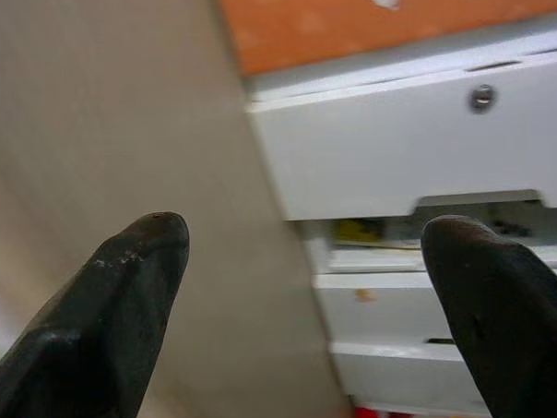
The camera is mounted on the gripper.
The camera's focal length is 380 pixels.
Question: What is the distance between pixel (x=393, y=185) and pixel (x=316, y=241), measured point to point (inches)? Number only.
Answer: 7.0

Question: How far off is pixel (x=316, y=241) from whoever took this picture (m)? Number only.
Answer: 0.553

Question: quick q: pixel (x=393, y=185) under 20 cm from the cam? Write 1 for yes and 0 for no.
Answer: 0

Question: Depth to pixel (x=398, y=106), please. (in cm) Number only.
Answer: 35.1

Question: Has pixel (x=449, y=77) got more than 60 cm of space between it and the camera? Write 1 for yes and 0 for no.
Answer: 0

